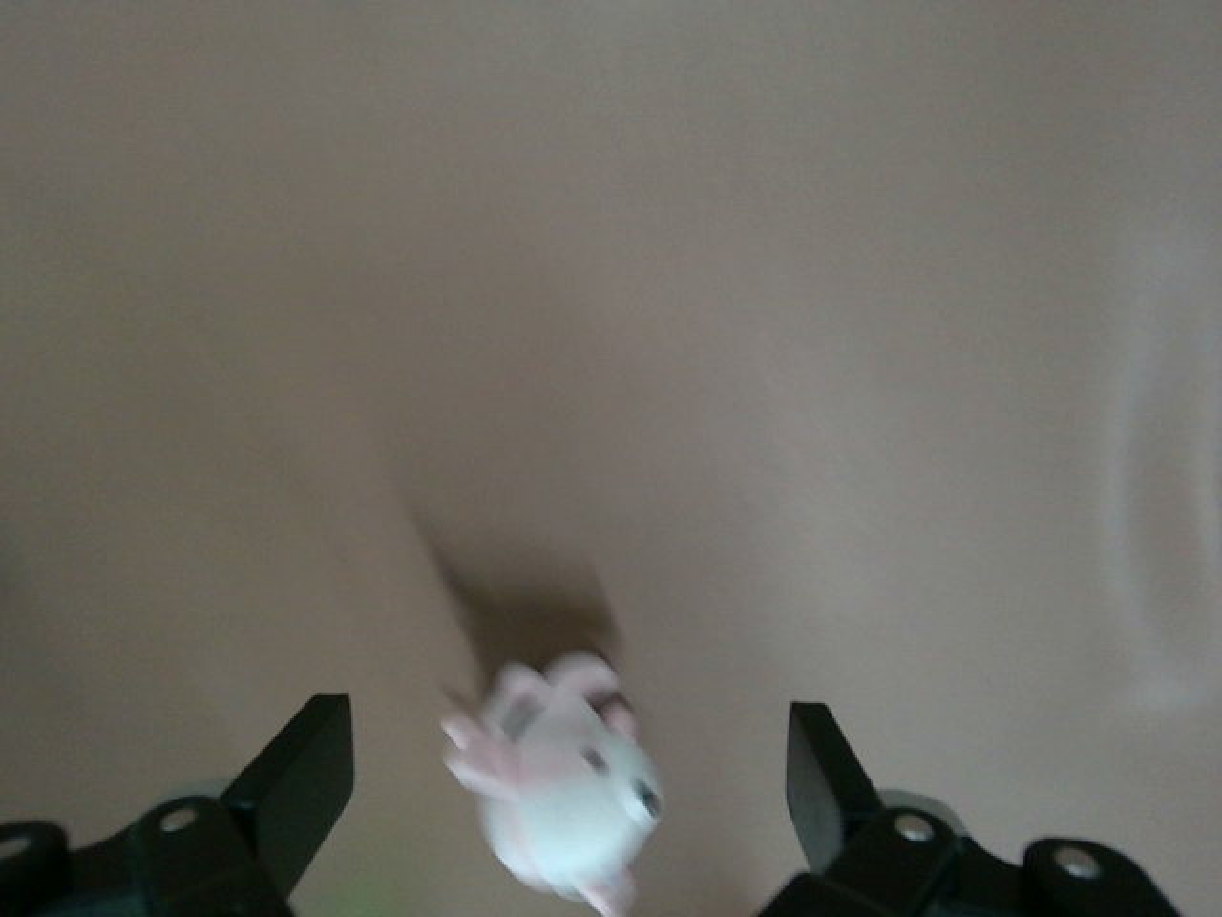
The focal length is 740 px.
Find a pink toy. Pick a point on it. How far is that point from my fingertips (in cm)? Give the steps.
Where the fingertips would meet: at (570, 746), depth ≈ 16.4 cm
Pink toy: at (562, 778), depth ≈ 49.5 cm
Ahead = object depth − fingertip depth = 49.5 − 16.4 = 33.1 cm
Right of the fingertips ≈ -2.6 cm
Down from the fingertips ≈ 14.7 cm
Total distance = √(ahead² + right² + down²) = √(33.1² + (-2.6)² + 14.7²) = 36.3 cm
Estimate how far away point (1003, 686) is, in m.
0.571
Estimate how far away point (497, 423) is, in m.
0.503
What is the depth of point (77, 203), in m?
0.459
